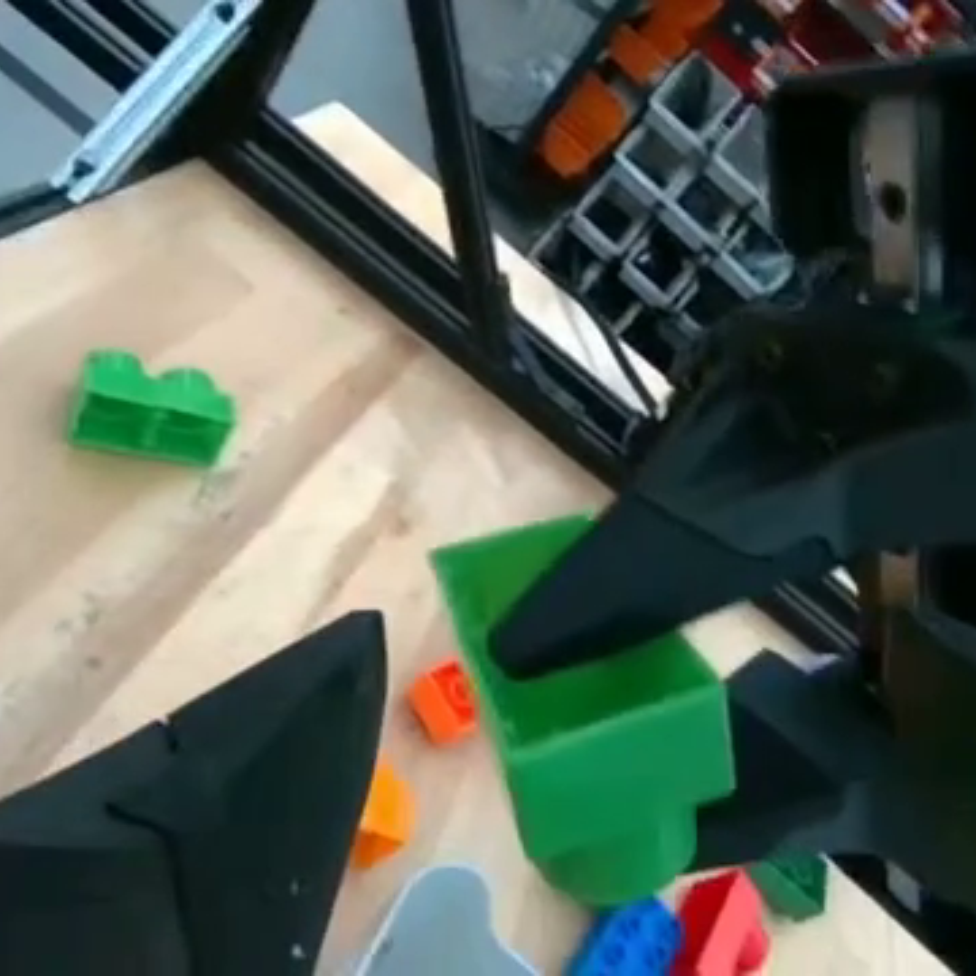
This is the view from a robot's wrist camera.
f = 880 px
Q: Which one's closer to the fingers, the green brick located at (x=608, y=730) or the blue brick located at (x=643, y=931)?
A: the green brick
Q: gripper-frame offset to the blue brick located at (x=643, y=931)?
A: right 3.0 cm, down 25.6 cm and forward 19.2 cm
